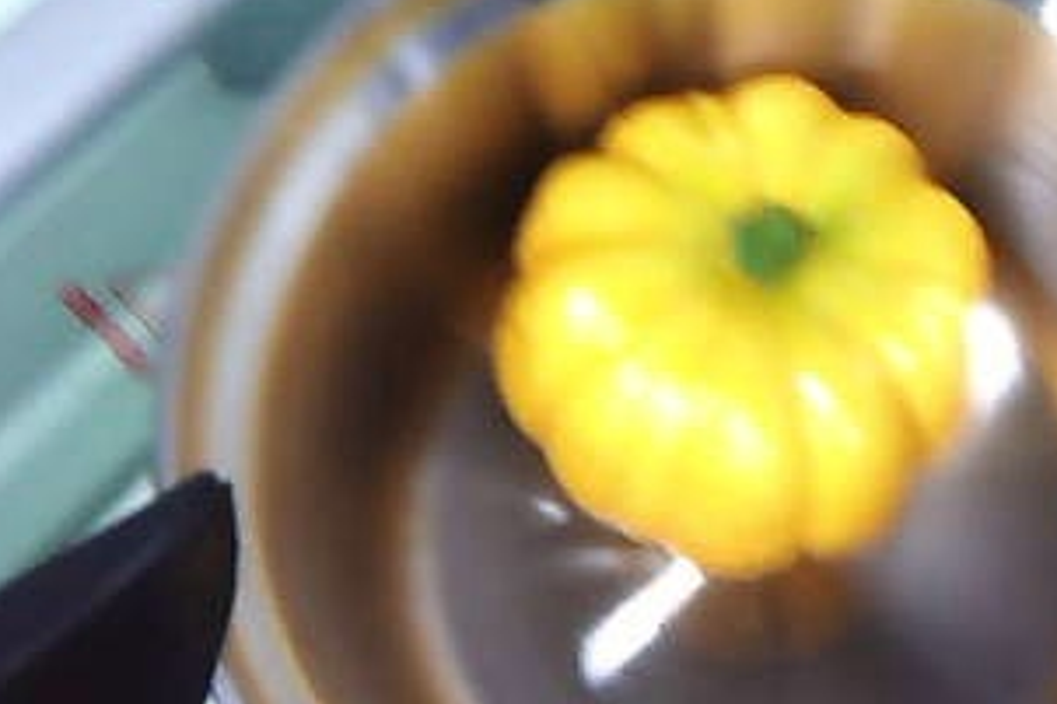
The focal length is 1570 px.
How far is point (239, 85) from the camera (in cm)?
26.4
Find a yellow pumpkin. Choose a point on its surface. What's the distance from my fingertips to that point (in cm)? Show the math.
Where the fingertips would meet: pixel (747, 521), depth ≈ 12.3 cm
Yellow pumpkin: pixel (750, 278), depth ≈ 24.1 cm
Forward = object depth − fingertip depth = 24.1 − 12.3 = 11.8 cm
Right of the fingertips ≈ 0.1 cm
Down from the fingertips ≈ -0.9 cm
Straight-line distance = √(forward² + right² + down²) = √(11.8² + 0.1² + (-0.9)²) = 11.8 cm
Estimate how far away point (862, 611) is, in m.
0.260
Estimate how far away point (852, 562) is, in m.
0.266
